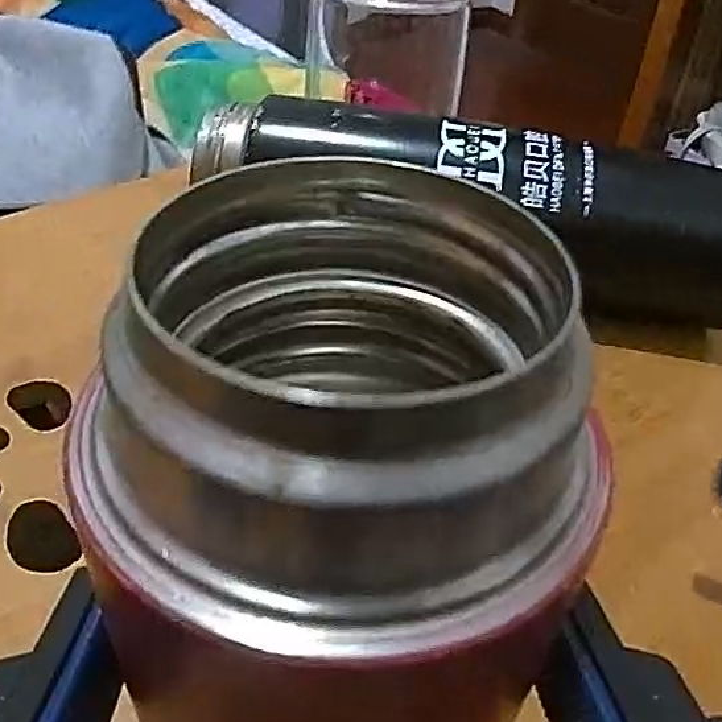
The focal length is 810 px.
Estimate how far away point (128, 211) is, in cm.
34.6
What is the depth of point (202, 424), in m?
0.064
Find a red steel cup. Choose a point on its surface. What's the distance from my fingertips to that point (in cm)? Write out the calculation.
Where the fingertips would meet: pixel (330, 587), depth ≈ 13.1 cm
Red steel cup: pixel (341, 456), depth ≈ 6.2 cm
Forward = object depth − fingertip depth = 6.2 − 13.1 = -6.9 cm
Right of the fingertips ≈ 0.1 cm
Down from the fingertips ≈ -2.9 cm
Distance = √(forward² + right² + down²) = √((-6.9)² + 0.1² + (-2.9)²) = 7.5 cm
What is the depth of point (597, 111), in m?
2.160
